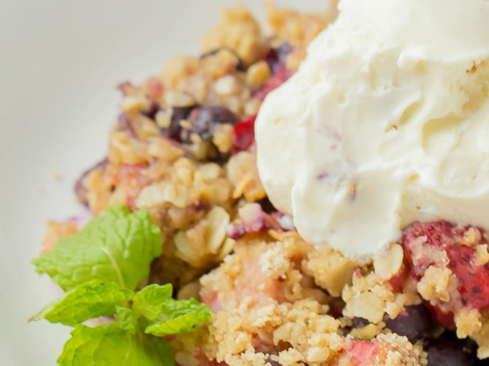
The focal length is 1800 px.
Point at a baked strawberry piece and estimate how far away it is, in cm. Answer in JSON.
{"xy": [449, 267], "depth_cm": 29.2}
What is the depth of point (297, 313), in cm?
29.2
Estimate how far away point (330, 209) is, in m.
0.296
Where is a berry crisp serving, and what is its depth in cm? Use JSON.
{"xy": [410, 247], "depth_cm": 29.4}
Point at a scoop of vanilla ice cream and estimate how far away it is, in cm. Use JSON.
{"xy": [439, 107], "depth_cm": 29.6}
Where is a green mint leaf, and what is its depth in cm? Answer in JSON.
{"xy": [104, 251], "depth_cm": 29.9}
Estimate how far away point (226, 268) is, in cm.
30.2
